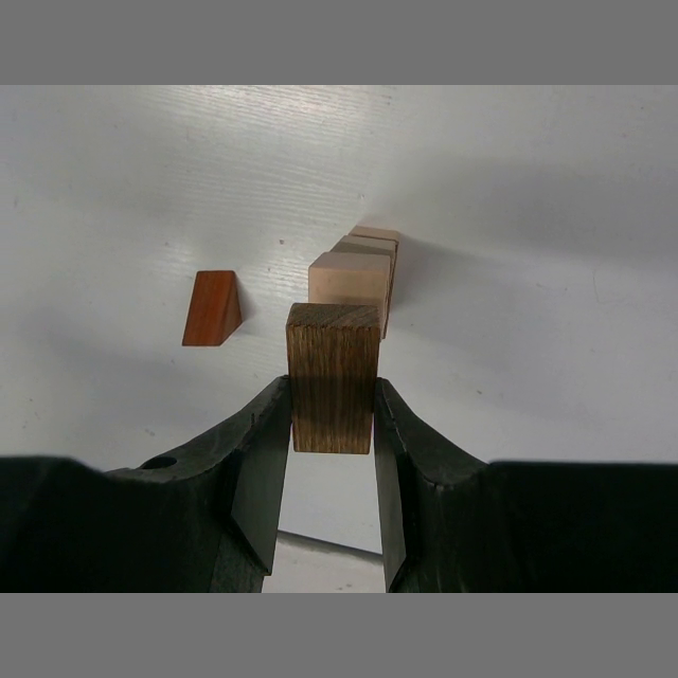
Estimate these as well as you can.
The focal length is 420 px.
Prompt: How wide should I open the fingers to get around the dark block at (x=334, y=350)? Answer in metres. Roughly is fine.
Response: Something like 0.03 m.

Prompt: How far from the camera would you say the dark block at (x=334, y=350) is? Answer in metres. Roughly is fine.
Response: Looks like 0.14 m.

